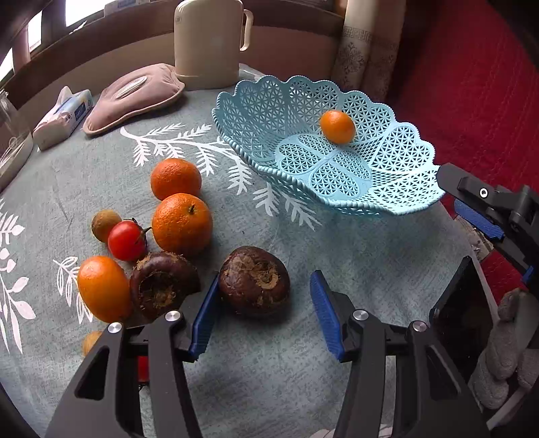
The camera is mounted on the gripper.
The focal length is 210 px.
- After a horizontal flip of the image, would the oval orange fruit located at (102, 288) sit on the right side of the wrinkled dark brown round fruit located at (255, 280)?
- yes
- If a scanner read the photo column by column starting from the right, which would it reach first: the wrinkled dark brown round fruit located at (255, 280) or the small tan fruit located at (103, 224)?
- the wrinkled dark brown round fruit
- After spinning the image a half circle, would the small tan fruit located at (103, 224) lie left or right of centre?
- right
